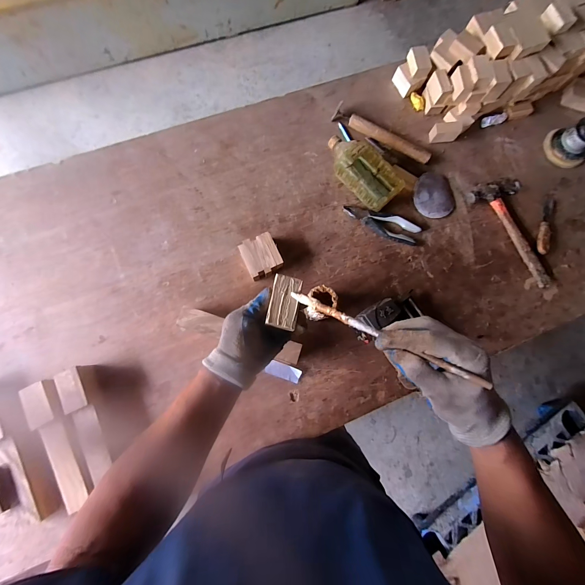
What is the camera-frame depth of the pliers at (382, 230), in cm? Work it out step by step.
Edges: (342, 207), (420, 233)
Actual size across the line of sight ≈ 20.4 cm
Size in pixels = √((420 - 342)² + (233 - 207)²) = 82 px
Focal length ≈ 280 px
Distance = focal length × actual size / size in pixels = 280 × 20.4 / 82 = 69.7 cm
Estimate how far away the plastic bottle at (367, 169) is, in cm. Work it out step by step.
Edges: (332, 137), (392, 200)
Actual size across the line of sight ≈ 21.3 cm
Size in pixels = √((392 - 332)² + (200 - 137)²) = 87 px
Distance = focal length × actual size / size in pixels = 280 × 21.3 / 87 = 68.6 cm
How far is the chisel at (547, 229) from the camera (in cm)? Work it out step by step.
Edges: (549, 197), (542, 255)
Actual size across the line of sight ≈ 15.0 cm
Size in pixels = √((549 - 542)² + (255 - 197)²) = 58 px
Distance = focal length × actual size / size in pixels = 280 × 15.0 / 58 = 72.4 cm
